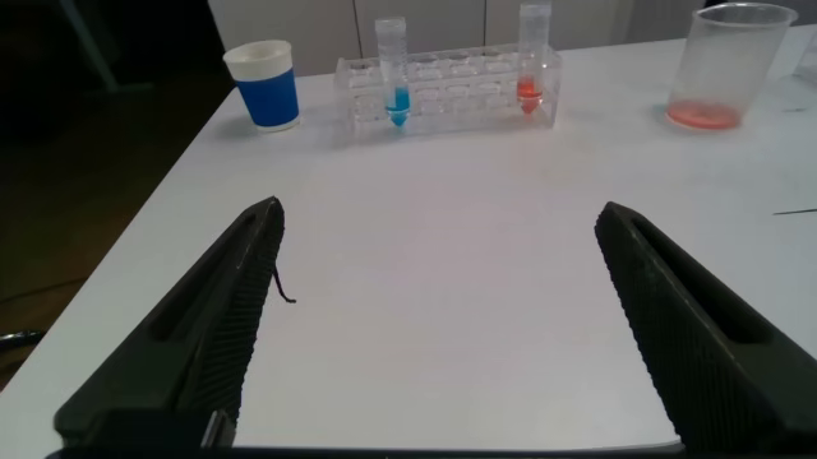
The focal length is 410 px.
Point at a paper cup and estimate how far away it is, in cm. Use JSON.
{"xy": [259, 61], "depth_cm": 44.9}
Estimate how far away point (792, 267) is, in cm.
28.2
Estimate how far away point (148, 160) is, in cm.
210.1
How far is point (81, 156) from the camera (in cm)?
221.2
